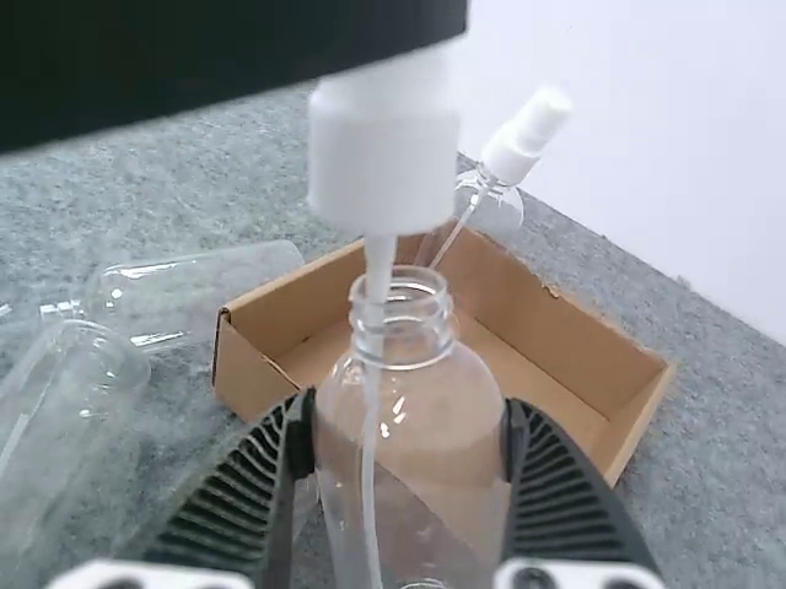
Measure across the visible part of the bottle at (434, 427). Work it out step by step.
Real span ≈ 3.7 cm
Endpoints: (315, 427), (500, 427)
Apparent span = 500 - 315 = 185 px
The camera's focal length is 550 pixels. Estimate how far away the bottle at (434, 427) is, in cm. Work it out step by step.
Depth = focal length * real span / apparent span = 550 * 3.7 / 185 = 11.0 cm
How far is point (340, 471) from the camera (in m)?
0.112
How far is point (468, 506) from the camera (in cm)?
11.0
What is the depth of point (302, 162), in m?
0.420
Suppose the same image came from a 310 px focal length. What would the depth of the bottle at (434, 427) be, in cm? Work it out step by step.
Depth = focal length * real span / apparent span = 310 * 3.7 / 185 = 6.2 cm
